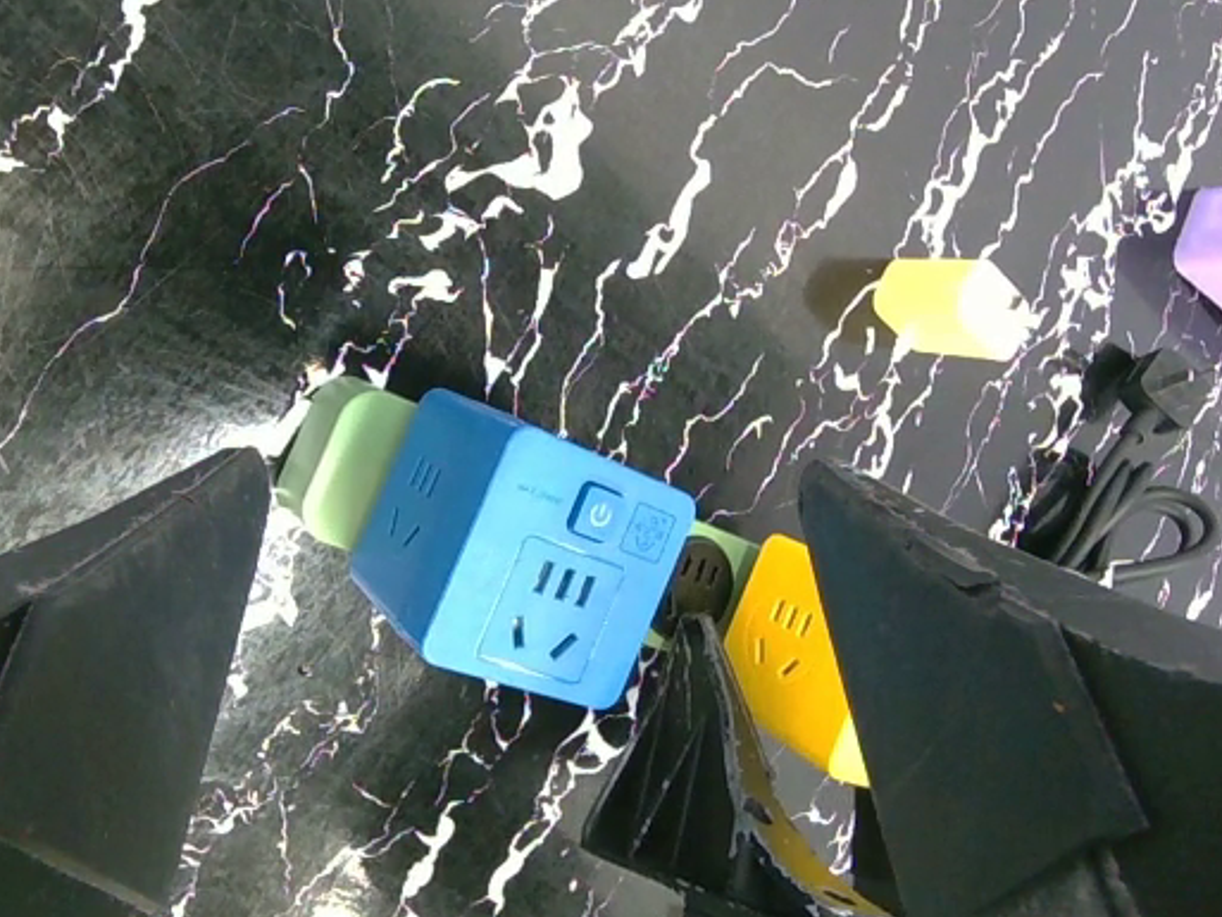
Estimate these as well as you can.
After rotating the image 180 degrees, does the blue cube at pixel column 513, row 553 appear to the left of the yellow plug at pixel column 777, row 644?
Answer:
No
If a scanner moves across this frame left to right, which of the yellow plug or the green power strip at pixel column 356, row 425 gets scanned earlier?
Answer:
The green power strip
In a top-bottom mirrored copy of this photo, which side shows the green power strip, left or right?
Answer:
Left
